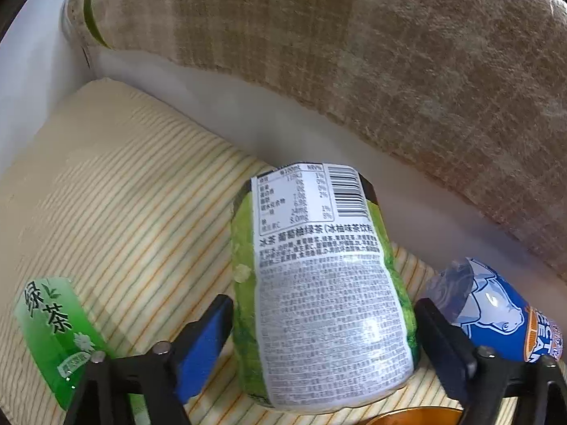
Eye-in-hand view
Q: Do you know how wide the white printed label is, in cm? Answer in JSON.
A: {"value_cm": 4.9}
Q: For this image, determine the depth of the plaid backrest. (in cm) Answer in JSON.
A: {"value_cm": 9.3}
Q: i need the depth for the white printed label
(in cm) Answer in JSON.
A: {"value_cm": 8.0}
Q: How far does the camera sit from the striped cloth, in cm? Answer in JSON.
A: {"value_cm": 15.0}
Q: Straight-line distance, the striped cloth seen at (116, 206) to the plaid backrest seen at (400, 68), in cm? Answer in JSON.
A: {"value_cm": 21.4}
